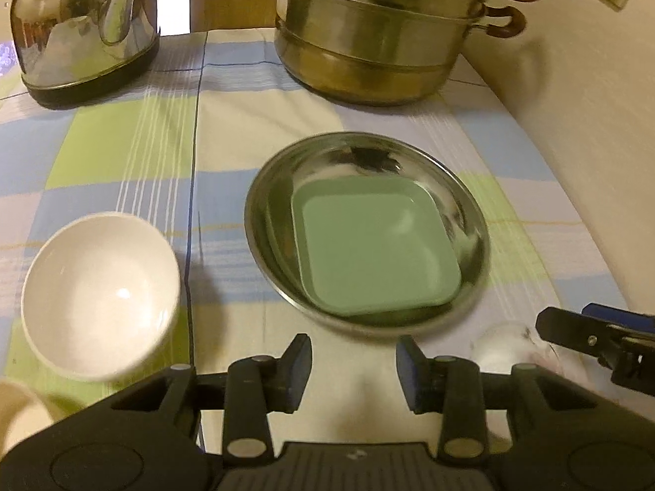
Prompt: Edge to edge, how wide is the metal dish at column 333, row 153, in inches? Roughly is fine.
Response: 8

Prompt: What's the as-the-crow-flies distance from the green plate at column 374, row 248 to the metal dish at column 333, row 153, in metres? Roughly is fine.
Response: 0.10

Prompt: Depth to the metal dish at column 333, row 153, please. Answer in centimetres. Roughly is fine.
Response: 35

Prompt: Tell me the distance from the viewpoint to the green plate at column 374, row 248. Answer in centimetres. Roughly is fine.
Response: 34

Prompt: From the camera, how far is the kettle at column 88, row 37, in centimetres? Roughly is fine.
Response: 29

